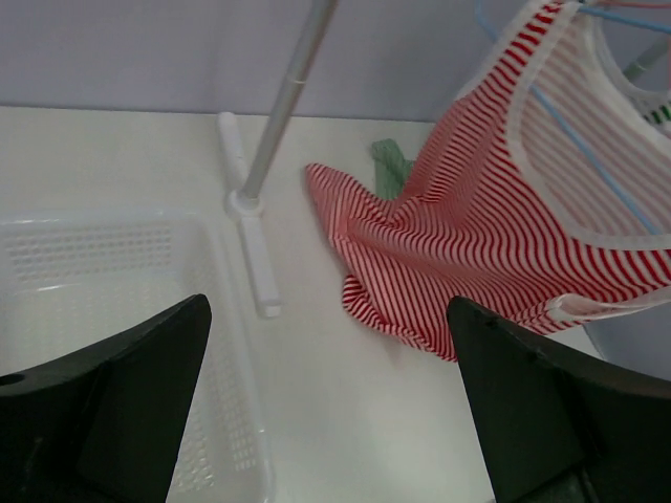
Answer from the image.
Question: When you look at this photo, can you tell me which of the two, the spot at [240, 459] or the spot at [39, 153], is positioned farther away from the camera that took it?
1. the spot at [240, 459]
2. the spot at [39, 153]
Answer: 2. the spot at [39, 153]

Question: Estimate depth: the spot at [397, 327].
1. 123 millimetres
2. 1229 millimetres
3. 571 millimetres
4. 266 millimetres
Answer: 3. 571 millimetres

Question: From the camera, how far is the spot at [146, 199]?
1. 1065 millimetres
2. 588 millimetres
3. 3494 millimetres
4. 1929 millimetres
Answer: 2. 588 millimetres

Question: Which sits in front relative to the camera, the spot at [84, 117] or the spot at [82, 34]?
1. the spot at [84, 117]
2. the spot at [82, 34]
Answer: 2. the spot at [82, 34]

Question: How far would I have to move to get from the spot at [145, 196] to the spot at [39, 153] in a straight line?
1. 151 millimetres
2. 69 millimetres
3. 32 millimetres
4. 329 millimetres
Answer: 1. 151 millimetres

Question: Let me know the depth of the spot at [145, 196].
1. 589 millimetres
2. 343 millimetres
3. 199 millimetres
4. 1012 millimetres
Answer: 1. 589 millimetres

